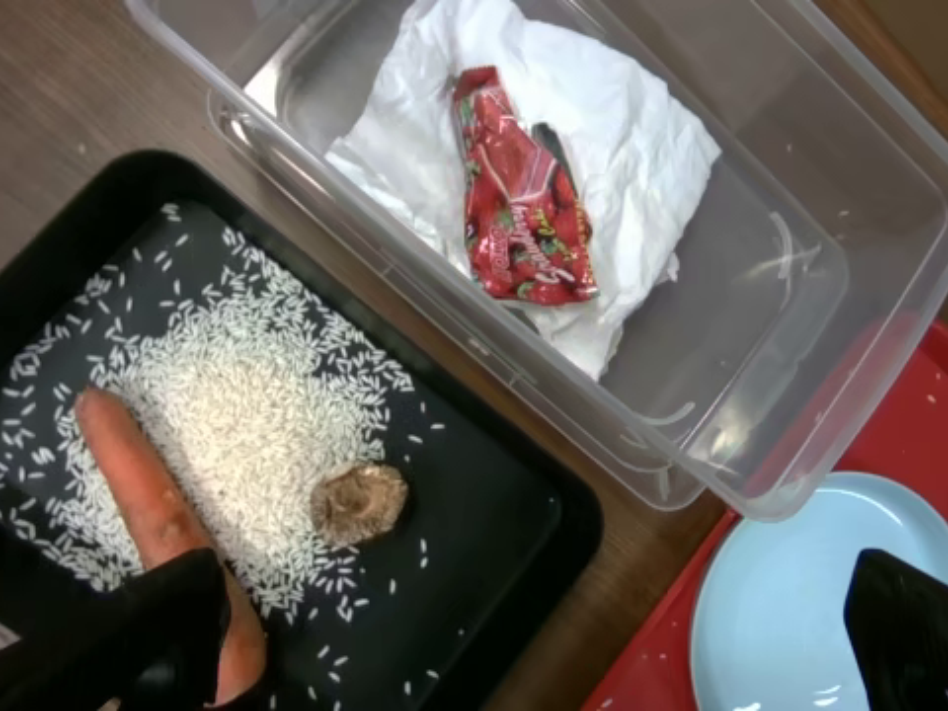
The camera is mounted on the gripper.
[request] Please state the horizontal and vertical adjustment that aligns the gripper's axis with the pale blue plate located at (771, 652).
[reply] 0.129 m right, 0.236 m down
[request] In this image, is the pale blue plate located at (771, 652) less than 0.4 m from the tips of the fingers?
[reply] yes
